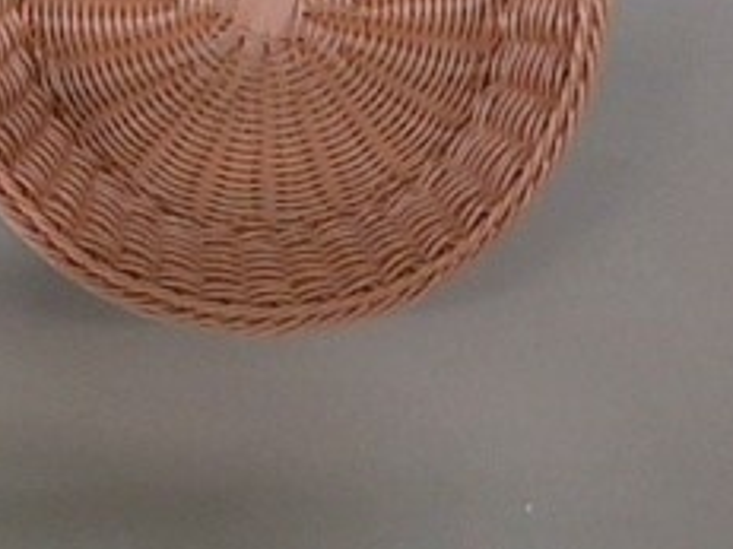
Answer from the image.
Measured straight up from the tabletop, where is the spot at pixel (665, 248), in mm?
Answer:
0 millimetres
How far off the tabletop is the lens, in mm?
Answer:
575 millimetres
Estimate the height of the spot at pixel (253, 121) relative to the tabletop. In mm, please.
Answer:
17 millimetres
